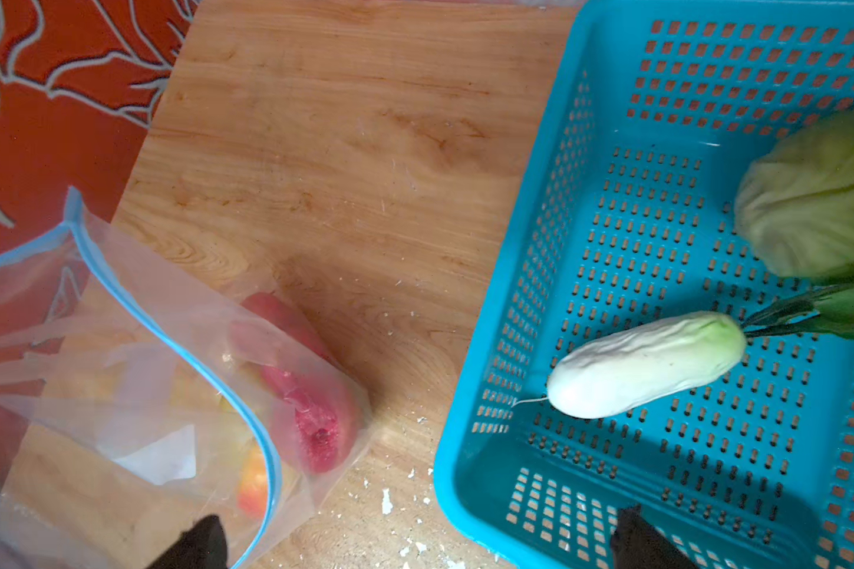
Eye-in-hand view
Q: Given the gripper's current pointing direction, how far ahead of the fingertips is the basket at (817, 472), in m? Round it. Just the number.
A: 0.13
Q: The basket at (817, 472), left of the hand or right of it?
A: right
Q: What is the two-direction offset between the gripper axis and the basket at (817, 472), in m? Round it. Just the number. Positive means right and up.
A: 0.27, -0.13
